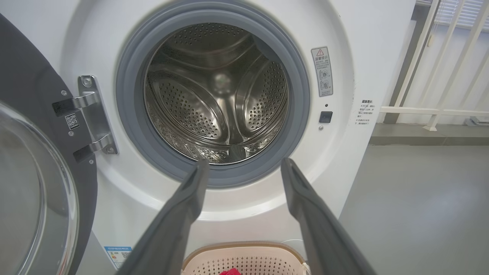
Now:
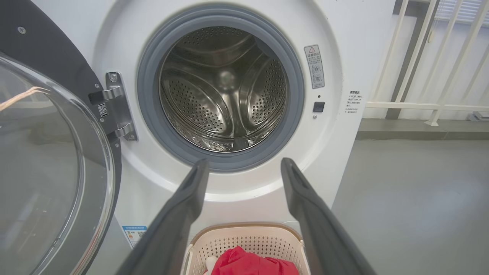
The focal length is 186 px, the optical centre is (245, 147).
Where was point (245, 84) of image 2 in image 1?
[241, 88]
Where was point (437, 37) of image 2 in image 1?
[437, 41]
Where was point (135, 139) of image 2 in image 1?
[115, 152]
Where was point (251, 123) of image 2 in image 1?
[248, 129]
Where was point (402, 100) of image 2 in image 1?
[401, 104]
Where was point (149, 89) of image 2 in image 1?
[130, 96]
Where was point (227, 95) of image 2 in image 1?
[222, 99]
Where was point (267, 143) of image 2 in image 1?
[268, 155]
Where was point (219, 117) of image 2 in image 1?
[213, 123]
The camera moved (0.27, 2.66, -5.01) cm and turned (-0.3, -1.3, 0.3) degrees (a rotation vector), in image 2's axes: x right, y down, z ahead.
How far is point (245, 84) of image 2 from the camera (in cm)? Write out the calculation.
Match in image 1: (241, 88)
Lens distortion: small
Without the rotation = (241, 88) rotated by (0.3, 1.3, -0.3) degrees = (245, 87)
Shift in y = 87 - 84 = 3 px, too small to triangulate
Depth ≈ 69.2 cm
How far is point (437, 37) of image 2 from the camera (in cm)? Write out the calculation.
Match in image 1: (437, 41)
Lens distortion: too large to triangulate
Depth ≈ 125.5 cm
